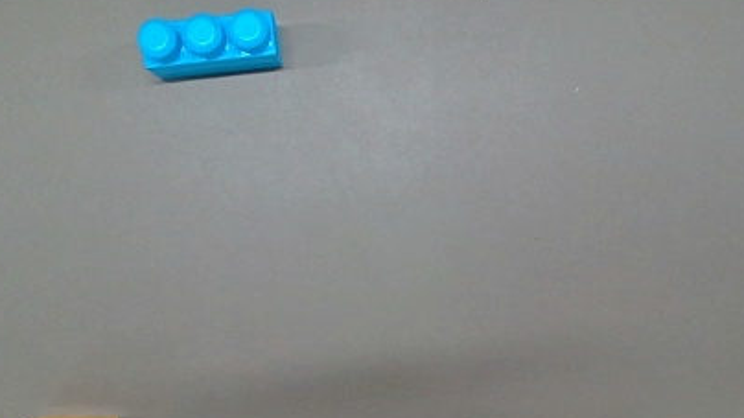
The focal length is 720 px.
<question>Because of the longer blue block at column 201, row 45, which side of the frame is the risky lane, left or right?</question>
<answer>Left.</answer>
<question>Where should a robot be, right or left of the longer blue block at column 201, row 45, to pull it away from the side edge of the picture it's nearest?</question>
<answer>Right.</answer>
